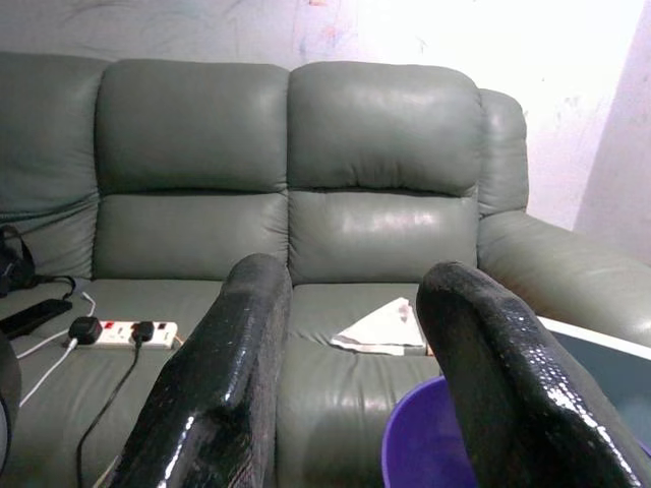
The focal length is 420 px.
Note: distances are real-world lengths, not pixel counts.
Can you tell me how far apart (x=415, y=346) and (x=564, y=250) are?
416 millimetres

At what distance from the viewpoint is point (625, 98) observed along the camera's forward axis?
1.322 metres

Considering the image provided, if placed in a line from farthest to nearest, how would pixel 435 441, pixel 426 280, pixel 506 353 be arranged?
pixel 435 441 → pixel 426 280 → pixel 506 353

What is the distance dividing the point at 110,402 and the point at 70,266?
526 mm

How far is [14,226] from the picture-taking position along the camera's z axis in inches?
39.55

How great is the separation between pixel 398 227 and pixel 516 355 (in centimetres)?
103.0

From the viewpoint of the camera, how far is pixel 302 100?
3.537 ft

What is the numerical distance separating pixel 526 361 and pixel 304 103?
3.566 feet

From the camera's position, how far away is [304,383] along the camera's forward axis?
0.702m

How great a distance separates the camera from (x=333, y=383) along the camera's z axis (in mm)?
703

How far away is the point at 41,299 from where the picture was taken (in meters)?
0.917

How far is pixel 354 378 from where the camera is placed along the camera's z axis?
71.9 centimetres

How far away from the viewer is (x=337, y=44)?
1.265 meters

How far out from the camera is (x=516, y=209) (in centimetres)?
117.6

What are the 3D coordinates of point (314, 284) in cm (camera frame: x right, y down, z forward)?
(-4.2, 10.9, 106.7)

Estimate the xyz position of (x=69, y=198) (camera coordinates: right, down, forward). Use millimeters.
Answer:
(-672, -110, 1053)

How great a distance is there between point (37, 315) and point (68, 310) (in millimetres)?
56

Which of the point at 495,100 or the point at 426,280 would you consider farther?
the point at 495,100

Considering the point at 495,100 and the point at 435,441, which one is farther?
the point at 495,100

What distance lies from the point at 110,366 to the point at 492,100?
1179mm

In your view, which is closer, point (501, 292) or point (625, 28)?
point (501, 292)

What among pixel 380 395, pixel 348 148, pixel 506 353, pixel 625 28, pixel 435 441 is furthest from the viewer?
pixel 625 28

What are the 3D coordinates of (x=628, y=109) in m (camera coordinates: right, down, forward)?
(0.942, -0.420, 1.307)
